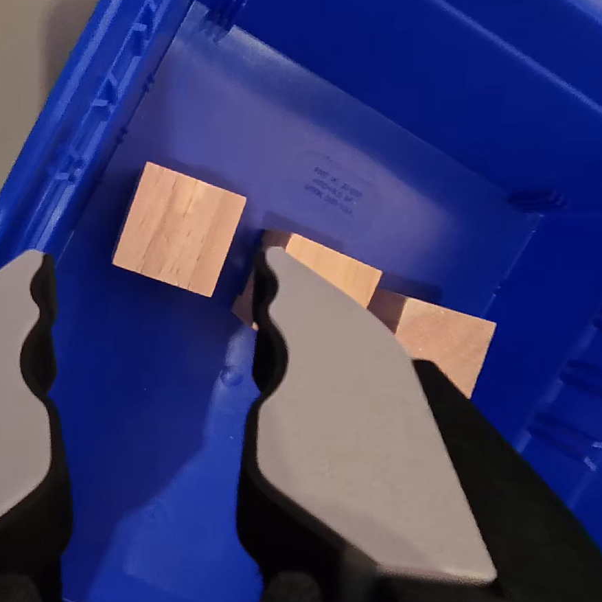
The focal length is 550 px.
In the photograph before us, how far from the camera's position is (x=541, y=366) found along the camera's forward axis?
251 mm

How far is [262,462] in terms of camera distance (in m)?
0.077

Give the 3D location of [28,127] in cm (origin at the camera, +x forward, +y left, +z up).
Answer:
(20.5, 11.2, 7.2)

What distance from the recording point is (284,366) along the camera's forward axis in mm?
96

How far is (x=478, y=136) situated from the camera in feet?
0.788

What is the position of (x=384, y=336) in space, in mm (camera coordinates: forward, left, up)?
(106, -13, -6)

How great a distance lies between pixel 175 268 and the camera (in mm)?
195

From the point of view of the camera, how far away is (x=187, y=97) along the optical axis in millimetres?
222

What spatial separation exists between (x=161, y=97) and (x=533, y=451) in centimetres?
19.8

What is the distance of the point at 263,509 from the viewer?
7.3cm

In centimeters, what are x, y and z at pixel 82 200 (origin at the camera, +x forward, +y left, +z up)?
(19.7, 8.4, 3.9)

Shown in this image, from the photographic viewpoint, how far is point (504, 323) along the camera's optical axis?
0.898ft

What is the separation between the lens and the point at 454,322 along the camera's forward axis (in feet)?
0.770
